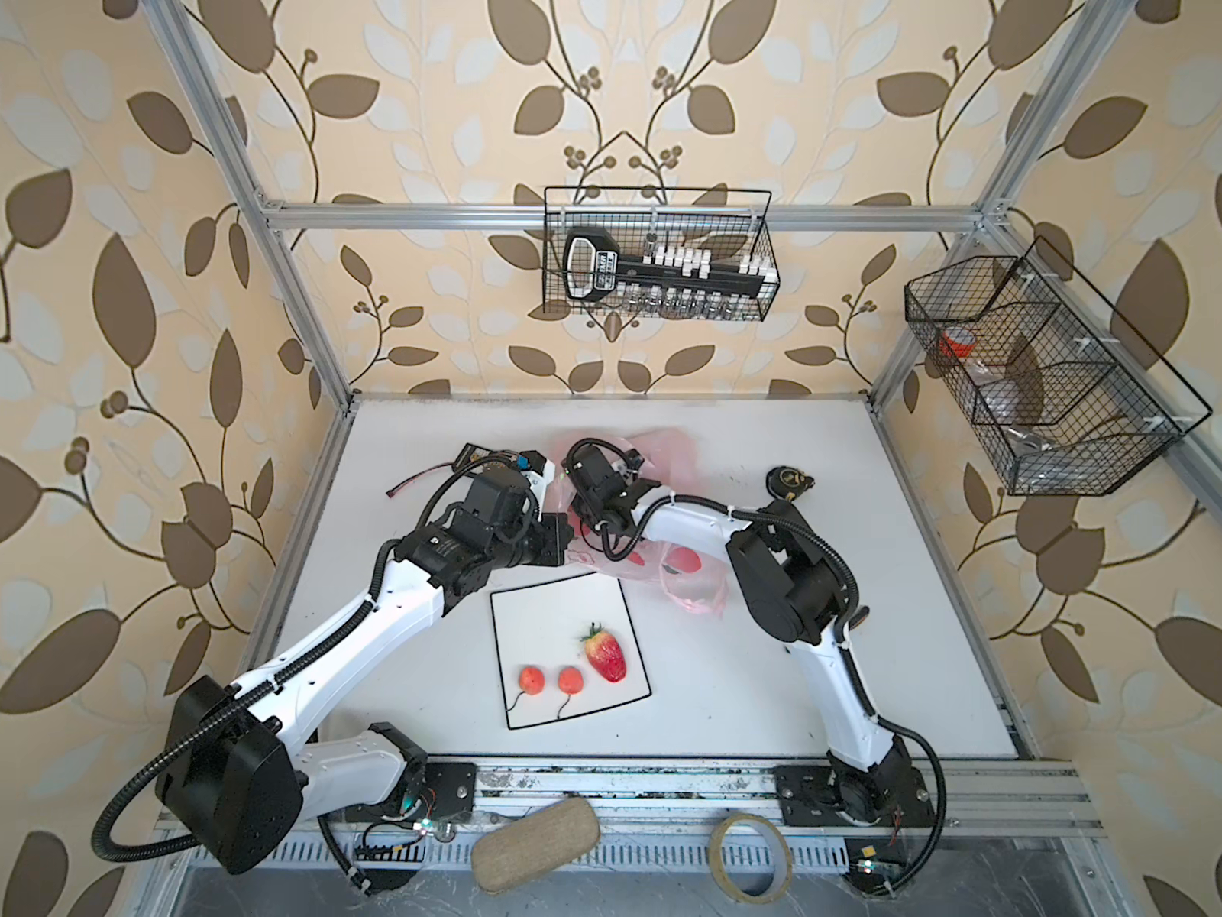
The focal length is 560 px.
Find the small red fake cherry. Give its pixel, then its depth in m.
(570, 679), 0.815 m
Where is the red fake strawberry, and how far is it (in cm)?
(606, 656), 82.8 cm
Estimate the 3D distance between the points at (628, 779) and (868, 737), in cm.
31.8
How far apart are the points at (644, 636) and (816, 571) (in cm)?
37.0
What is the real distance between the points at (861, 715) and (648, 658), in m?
0.322
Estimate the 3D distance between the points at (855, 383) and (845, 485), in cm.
29.1
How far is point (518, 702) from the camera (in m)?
0.815
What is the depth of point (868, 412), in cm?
122.8
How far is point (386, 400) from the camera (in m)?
1.238
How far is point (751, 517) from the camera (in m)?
0.617
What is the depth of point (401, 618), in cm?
50.3
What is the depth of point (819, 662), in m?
0.599
